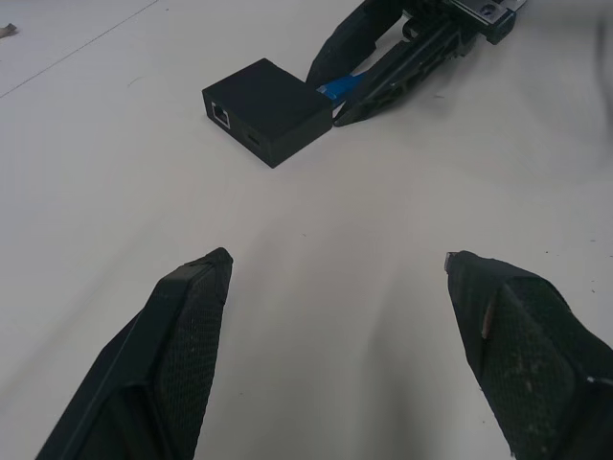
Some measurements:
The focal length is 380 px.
> Camera-to-point at (71,54) range? Tell me briefly.
It's about 26.3 cm away.
> checking depth order, the point at (368,406) or the small black box at (269,110) nearer the camera? Tell me briefly.
Closer: the point at (368,406)
> what depth is the point at (502,309) at
Tell me briefly.
Looks like 7.3 cm.
> Say the depth of the point at (360,35). Tell me briefly.
About 22.7 cm from the camera.
> closest to cam between the point at (376,260) and the point at (342,379)? Tell me briefly.
It looks like the point at (342,379) is nearer.
> Find the distance between the point at (435,88) and the camera. Tell me briefly.
Estimated at 23.1 cm.
> What is the Euclidean distance between the small black box at (269,110) and the point at (502,309)? Tell me briefly.
roughly 16.2 cm
